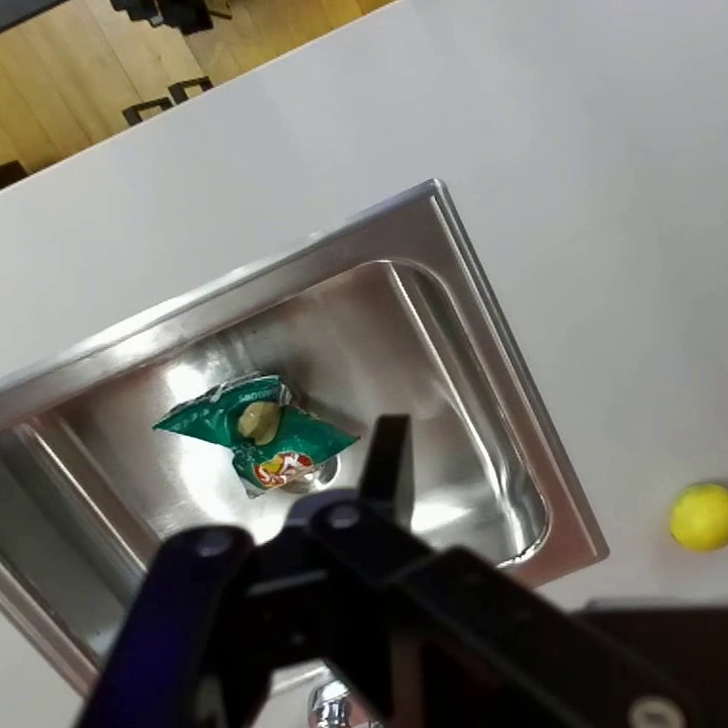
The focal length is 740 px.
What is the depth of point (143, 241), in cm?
51.4
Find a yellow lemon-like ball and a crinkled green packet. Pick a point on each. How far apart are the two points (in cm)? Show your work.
Yellow lemon-like ball: at (705, 524), depth ≈ 60.8 cm
Crinkled green packet: at (305, 441), depth ≈ 64.9 cm
Gap across the image ≈ 34.4 cm
Depth gap = 64.9 − 60.8 = 4.1 cm
Total distance = √(gap across the image² + depth gap²) = √(34.4² + 4.1²) = 34.6 cm
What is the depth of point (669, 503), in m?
0.643
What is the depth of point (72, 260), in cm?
51.5
